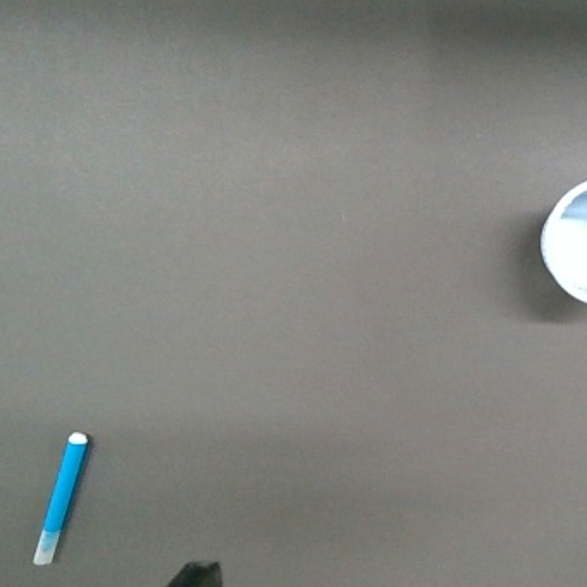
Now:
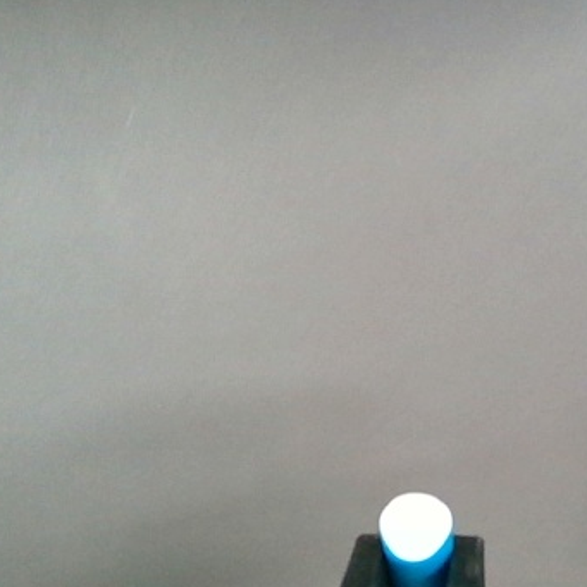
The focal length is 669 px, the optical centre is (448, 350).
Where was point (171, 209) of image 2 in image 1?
[92, 166]
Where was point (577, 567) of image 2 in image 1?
[284, 464]
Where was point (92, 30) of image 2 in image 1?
[76, 54]
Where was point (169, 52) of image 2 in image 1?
[115, 78]
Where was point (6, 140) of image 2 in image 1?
[10, 101]
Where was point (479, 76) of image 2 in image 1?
[288, 138]
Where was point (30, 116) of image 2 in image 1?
[28, 92]
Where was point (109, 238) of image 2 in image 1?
[52, 173]
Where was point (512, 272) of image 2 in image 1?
[282, 260]
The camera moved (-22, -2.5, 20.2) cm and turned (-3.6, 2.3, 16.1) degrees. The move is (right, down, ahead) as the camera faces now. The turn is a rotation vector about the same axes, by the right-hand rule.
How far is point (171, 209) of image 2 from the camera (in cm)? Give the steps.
Match in image 1: (92, 166)
Lens distortion: small
Corrected for the turn = (92, 166) rotated by (3.6, -2.3, -16.1) degrees = (6, 230)
Disparity in x = 6 - 171 = -165 px
Pixels from centre = 6 - 448 = -442 px
Depth = (focal length * move right - pixels from centre * move ahead) / disparity = (669 * (-22) - (-442) * 20.2) / (-165) = (-14718 - (-8928.4)) / (-165) = -5789.6 / (-165) = 35.1 cm
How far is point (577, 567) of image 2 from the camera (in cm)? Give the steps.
Match in image 1: (284, 464)
Lens distortion: small
Corrected for the turn = (284, 464) rotated by (3.6, -2.3, -16.1) degrees = (290, 467)
Disparity in x = 290 - 577 = -287 px
Pixels from centre = 290 - 448 = -158 px
Depth = (focal length * move right - pixels from centre * move ahead) / disparity = (669 * (-22) - (-158) * 20.2) / (-287) = (-14718 - (-3191.6)) / (-287) = -11526.4 / (-287) = 40.2 cm
